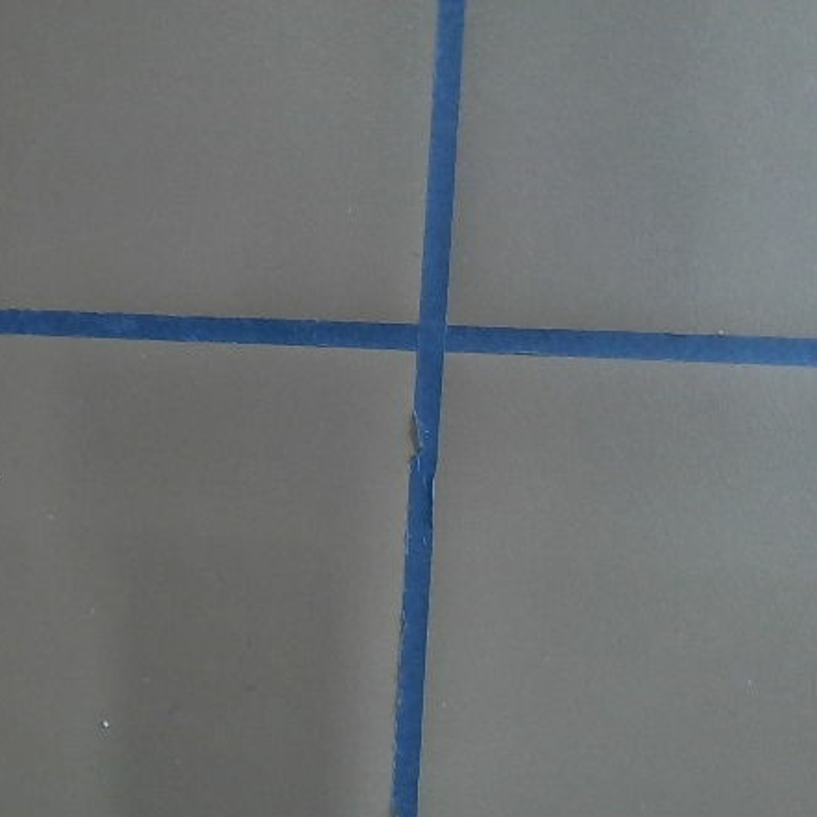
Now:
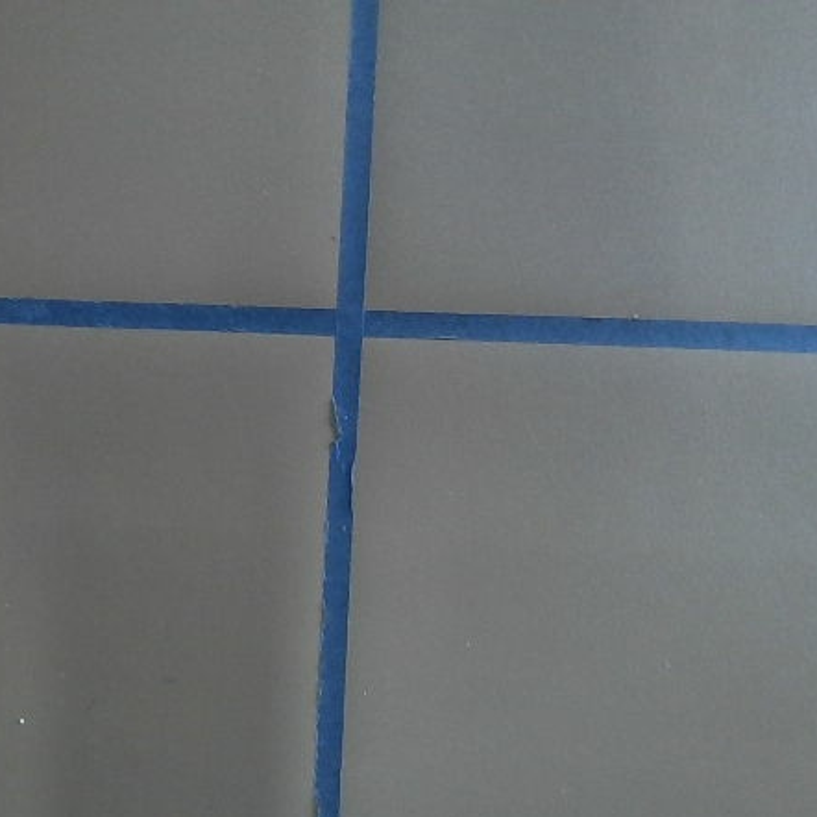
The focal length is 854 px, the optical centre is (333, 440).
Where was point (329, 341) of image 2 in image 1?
[411, 355]
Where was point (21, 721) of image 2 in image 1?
[105, 725]
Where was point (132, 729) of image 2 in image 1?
[213, 734]
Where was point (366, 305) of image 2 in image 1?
[448, 320]
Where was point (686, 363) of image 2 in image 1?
[772, 379]
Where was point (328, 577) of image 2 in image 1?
[407, 589]
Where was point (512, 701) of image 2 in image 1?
[592, 716]
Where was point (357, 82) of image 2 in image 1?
[442, 100]
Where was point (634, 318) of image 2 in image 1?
[719, 334]
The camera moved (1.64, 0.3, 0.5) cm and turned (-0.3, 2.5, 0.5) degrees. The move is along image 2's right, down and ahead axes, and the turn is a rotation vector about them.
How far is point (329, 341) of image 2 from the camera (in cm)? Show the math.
Same point in image 1: (411, 355)
Lens distortion: small
With the camera's turn undone = (411, 355) rotated by (0.3, -2.5, -0.5) degrees = (373, 350)
Parallax in x = 373 - 329 = 44 px
Pixels from centre = 373 - 333 = 40 px
Depth = (focal length * move right - pixels from centre * move ahead) / parallax = (854 * 1.64 - 40 * 0.5) / 44 = (1400.56 - 20) / 44 = 1380.56 / 44 = 31.4 cm
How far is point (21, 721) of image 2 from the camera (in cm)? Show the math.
Same point in image 1: (105, 725)
Lens distortion: small
With the camera's turn undone = (105, 725) rotated by (0.3, -2.5, -0.5) degrees = (68, 726)
Parallax in x = 68 - 21 = 47 px
Pixels from centre = 68 - 333 = -265 px
Depth = (focal length * move right - pixels from centre * move ahead) / parallax = (854 * 1.64 - (-265) * 0.5) / 47 = (1400.56 - (-132.5)) / 47 = 1533.06 / 47 = 32.6 cm
